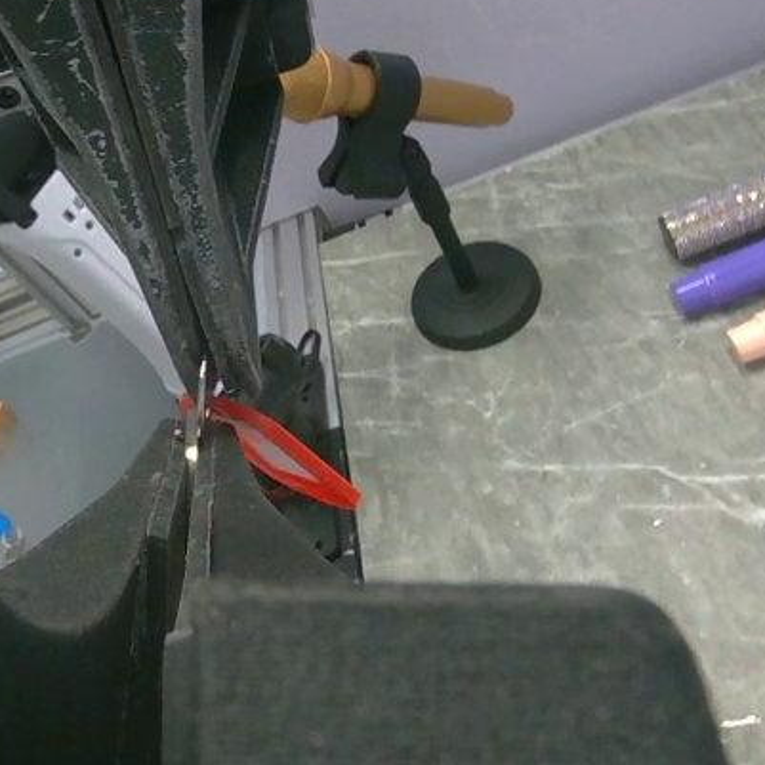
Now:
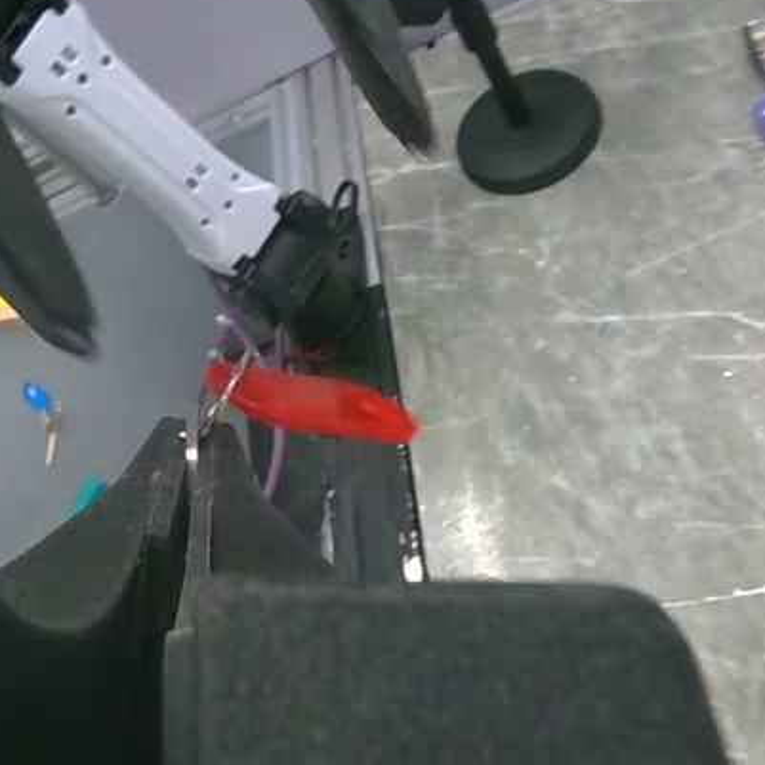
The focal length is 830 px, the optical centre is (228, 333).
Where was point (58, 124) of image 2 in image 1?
[53, 263]
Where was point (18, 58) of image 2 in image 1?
[35, 204]
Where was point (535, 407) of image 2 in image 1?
[483, 548]
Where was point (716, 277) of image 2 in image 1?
[643, 434]
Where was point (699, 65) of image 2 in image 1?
[622, 247]
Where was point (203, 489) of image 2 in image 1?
on the gripper
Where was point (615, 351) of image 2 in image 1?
[555, 498]
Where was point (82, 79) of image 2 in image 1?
[89, 225]
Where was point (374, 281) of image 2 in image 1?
[334, 424]
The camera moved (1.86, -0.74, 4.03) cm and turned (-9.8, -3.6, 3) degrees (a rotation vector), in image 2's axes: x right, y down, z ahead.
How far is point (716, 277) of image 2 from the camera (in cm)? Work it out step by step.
In image 1: (643, 434)
Lens distortion: small
Without the rotation = (643, 434) rotated by (9.8, 3.6, -3) degrees = (710, 269)
Disparity in y = 269 − 277 = -8 px, too small to triangulate
Estimated depth ≈ 52.3 cm
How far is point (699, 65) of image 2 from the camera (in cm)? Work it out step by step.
In image 1: (622, 247)
Lens distortion: small
Without the rotation = (622, 247) rotated by (9.8, 3.6, -3) degrees = (695, 70)
Disparity in y = 70 − 65 = 5 px, too small to triangulate
Estimated depth ≈ 59.5 cm
